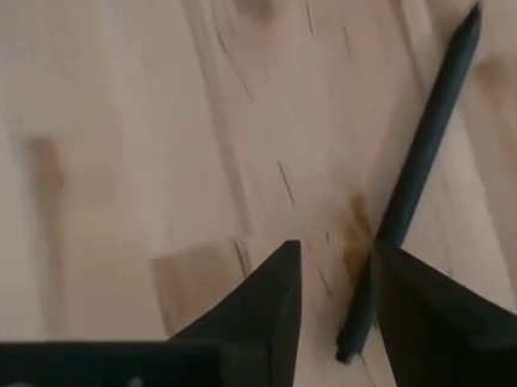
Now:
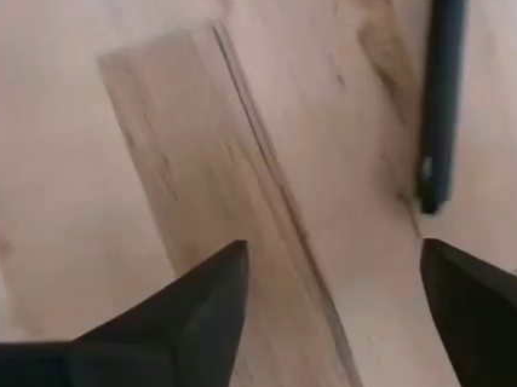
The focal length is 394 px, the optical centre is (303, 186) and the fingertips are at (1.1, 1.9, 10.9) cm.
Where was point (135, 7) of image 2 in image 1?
[182, 222]
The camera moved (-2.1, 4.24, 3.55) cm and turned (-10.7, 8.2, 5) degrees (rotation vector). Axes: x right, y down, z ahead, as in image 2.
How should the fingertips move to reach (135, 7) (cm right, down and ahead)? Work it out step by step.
In image 1: (182, 222)
Lens distortion: small
With the camera's turn undone = (182, 222) rotated by (10.7, -8.2, -5) degrees = (118, 162)
Shift in y = 162 − 7 = 155 px
Pixels from centre = 162 − 186 = -24 px
Depth = (focal length × move down − pixels from centre × move ahead) ÷ shift = (394 × 4.24 − (-24) × 3.55) ÷ 155 = (1670.56 − (-85.2)) ÷ 155 = 1755.76 ÷ 155 = 11.3 cm
Right of the camera = (x − centre x) × depth ÷ focal length = (135 − 303) × 11.3 ÷ 394 = -4.8 cm
Down from the camera = (y − centre y) × depth ÷ focal length = (7 − 186) × 11.3 ÷ 394 = -5.1 cm
From the fingertips = (right, down, depth) − fingertips = (-4.8, -5.1, 11.3) − (1.1, 1.9, 10.9) = (-5.9, -7.0, 0.4) cm
Between the fingers? no
